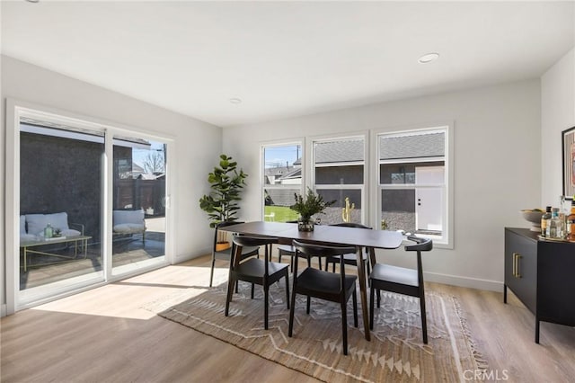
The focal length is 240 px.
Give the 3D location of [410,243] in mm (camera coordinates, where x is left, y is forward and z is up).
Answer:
(-1140, 2270, -480)

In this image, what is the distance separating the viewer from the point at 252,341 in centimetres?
204

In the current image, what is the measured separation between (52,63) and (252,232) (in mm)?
2728

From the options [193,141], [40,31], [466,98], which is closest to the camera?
[40,31]

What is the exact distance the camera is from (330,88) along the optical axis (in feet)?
10.4

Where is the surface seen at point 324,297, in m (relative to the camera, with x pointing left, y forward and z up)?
(-0.30, 1.97, -0.85)

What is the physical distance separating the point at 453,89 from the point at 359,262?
2.72 m

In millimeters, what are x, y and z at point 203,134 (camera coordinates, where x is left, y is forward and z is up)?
(1625, 4723, 1104)

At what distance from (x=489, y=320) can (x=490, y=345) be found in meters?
0.48

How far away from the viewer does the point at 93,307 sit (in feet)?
8.55

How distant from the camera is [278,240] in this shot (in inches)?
90.1

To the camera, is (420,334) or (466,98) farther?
(466,98)

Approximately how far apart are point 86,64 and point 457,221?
15.5ft

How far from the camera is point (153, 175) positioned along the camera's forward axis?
3.97 metres

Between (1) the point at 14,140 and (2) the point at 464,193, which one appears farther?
(2) the point at 464,193

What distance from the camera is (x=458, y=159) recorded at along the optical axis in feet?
10.5

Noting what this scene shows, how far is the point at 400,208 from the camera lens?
3.65 metres

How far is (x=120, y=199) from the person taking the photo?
3.49 meters

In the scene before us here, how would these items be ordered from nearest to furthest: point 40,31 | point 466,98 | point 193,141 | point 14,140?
point 40,31 → point 14,140 → point 466,98 → point 193,141

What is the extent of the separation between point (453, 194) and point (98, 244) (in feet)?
15.7

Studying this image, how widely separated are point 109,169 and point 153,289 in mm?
1707

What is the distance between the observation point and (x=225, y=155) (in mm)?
4711

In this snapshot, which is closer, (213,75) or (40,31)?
(40,31)
